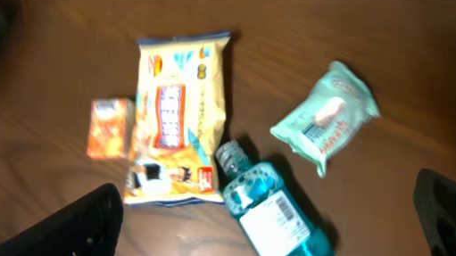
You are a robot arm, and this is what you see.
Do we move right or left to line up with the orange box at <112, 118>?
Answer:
left
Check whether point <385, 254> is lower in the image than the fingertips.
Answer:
yes
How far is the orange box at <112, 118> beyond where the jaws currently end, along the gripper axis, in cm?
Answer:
24.7
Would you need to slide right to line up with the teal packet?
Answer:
yes
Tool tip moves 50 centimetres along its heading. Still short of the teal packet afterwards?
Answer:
no
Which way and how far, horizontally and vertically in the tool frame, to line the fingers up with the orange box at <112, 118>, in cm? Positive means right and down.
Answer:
[-18.8, 10.6]
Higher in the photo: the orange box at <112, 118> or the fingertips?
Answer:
the orange box at <112, 118>
